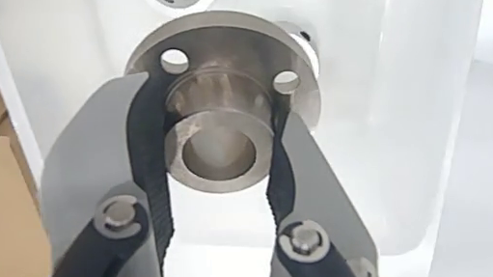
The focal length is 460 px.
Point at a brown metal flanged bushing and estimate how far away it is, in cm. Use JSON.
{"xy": [228, 66], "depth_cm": 12.1}
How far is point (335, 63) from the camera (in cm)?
27.7
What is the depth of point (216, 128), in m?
0.12
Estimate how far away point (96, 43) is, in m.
0.30
